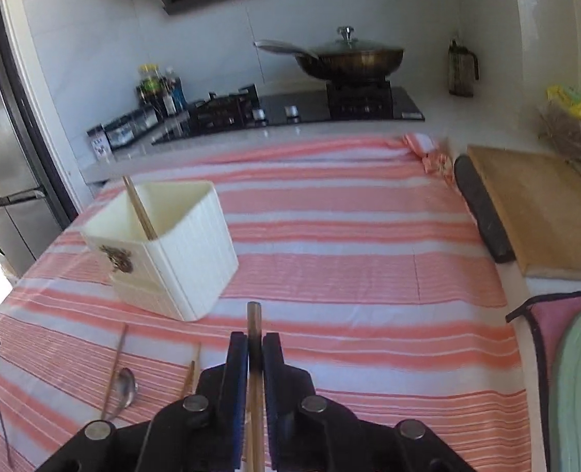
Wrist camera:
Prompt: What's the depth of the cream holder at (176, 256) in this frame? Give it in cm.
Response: 31.0 centimetres

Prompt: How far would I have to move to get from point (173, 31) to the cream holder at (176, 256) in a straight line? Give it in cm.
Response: 118.9 centimetres

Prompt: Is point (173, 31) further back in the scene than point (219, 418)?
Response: yes

